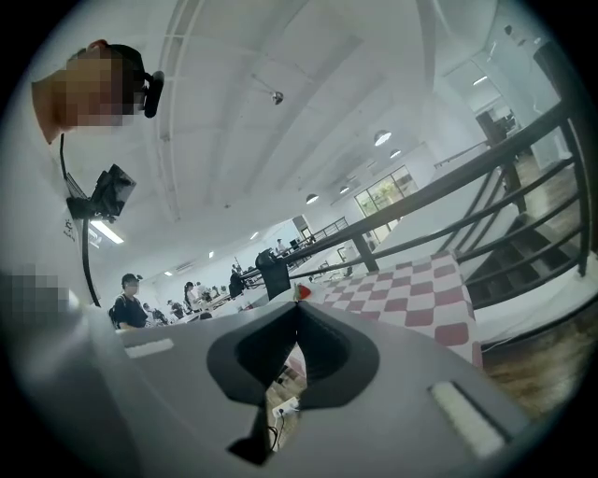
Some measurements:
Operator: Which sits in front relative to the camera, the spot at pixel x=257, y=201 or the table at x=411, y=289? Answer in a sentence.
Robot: Looking at the spot at pixel x=257, y=201 and the table at x=411, y=289, what sits nearer the lens is the table at x=411, y=289.
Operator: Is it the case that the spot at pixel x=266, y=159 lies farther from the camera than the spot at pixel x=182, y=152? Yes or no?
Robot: Yes
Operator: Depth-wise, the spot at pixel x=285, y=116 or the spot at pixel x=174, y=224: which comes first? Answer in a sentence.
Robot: Of the spot at pixel x=285, y=116 and the spot at pixel x=174, y=224, the lower depth value goes to the spot at pixel x=285, y=116.
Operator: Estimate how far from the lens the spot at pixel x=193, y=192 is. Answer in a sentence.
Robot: The spot at pixel x=193, y=192 has a depth from the camera of 3.48 metres.
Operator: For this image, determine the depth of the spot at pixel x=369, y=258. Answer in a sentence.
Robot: The distance from the camera to the spot at pixel x=369, y=258 comes out to 0.88 metres.
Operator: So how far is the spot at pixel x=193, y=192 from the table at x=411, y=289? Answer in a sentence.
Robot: The distance separating the spot at pixel x=193, y=192 and the table at x=411, y=289 is roughly 4.86 metres.
